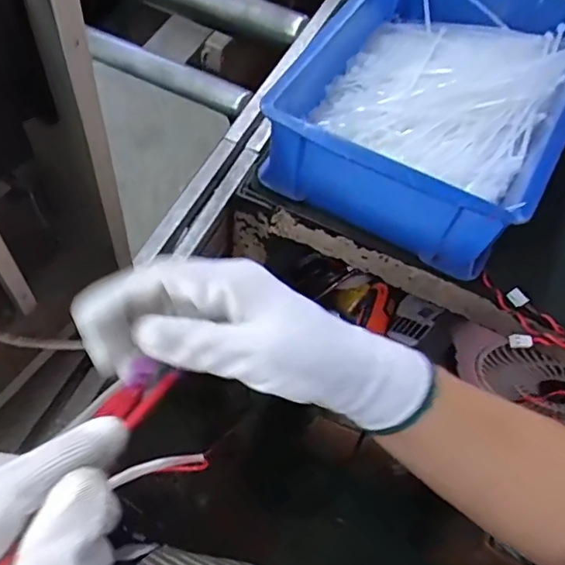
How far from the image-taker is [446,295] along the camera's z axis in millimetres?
463

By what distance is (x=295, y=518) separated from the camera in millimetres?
1064

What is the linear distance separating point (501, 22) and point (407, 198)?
28.9cm

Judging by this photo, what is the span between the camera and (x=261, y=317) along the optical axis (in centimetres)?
25.4

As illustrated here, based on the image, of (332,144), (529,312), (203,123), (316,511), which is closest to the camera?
(332,144)

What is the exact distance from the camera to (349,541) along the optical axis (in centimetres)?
103.9

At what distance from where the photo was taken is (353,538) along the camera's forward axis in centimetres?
103.7

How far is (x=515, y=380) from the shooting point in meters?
0.70

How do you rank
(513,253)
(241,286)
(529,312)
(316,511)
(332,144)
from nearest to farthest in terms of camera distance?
(241,286), (332,144), (529,312), (513,253), (316,511)

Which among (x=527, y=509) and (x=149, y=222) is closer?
(x=527, y=509)

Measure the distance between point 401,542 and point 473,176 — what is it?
2.676 feet

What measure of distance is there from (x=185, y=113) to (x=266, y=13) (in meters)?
0.20

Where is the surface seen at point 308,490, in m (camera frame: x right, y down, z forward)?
(0.051, 0.424, 1.057)

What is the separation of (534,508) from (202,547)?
84.6cm

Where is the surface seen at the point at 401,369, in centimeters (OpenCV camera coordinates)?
(6.2, 4.7, 28.6)

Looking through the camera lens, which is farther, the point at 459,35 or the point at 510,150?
the point at 459,35

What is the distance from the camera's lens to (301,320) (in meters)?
0.26

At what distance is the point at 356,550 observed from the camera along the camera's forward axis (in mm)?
1034

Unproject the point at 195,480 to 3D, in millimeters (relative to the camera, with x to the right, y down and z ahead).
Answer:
(-178, 405, 1043)

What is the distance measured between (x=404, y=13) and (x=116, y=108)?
315 millimetres

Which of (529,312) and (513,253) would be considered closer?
(529,312)

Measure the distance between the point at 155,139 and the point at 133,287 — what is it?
29.3 cm

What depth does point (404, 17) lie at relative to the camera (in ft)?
1.92
